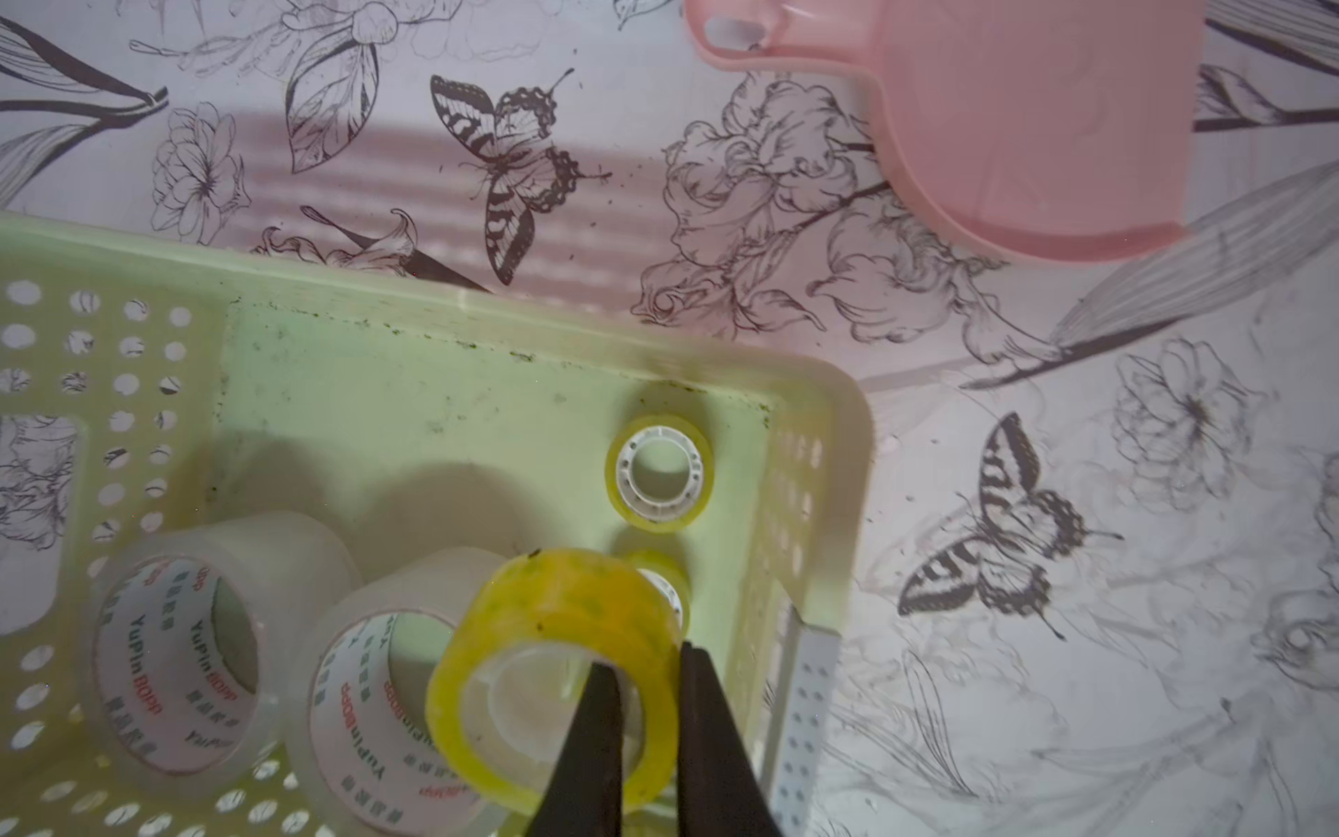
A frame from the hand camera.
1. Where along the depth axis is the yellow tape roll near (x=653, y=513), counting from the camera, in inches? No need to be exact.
8 in
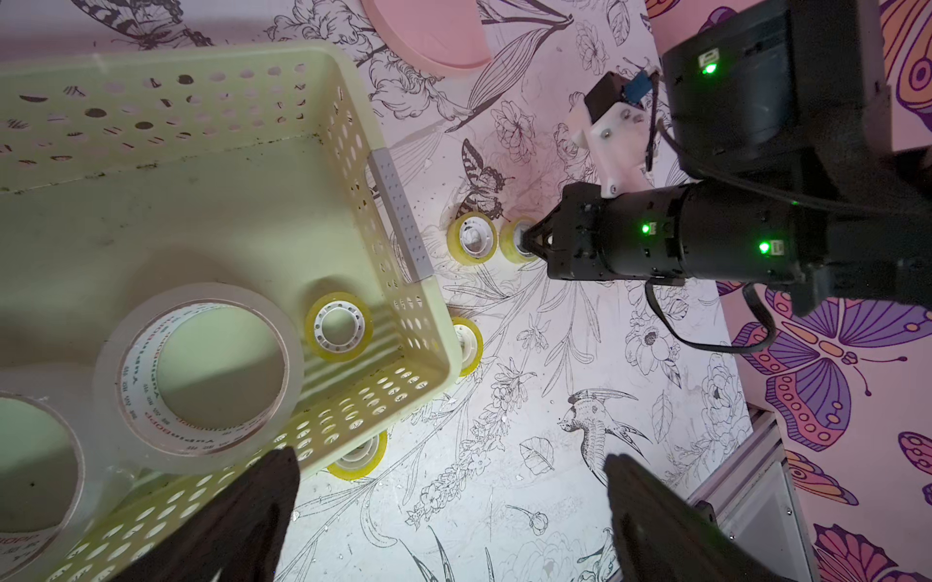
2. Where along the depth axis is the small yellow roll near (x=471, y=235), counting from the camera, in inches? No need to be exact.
13 in
